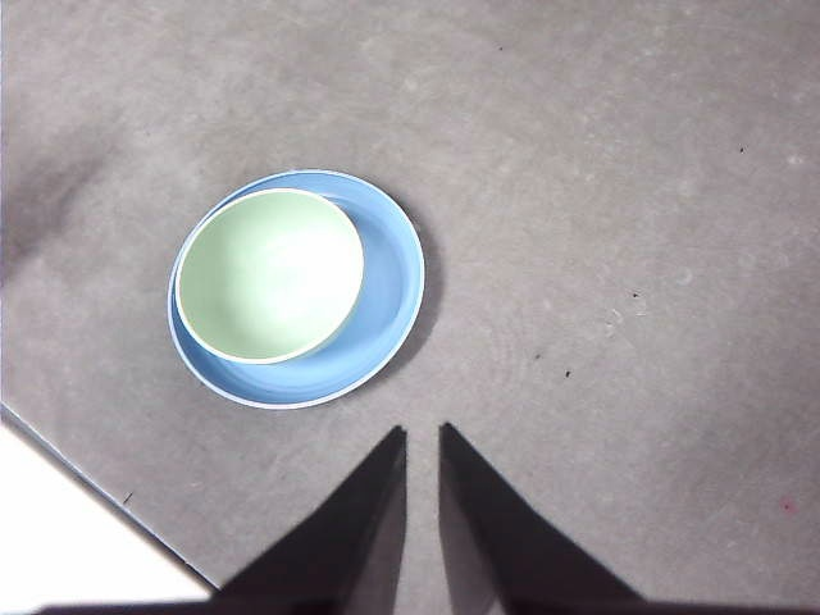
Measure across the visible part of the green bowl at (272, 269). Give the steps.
Physical size ≈ 13.7 cm
Opposite edges: (182, 320), (356, 233)
Apparent size = sqrt((356 - 182)^2 + (320 - 233)^2) = 195 px
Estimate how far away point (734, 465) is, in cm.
39.1
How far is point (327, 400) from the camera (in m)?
0.41
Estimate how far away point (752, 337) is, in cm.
42.1
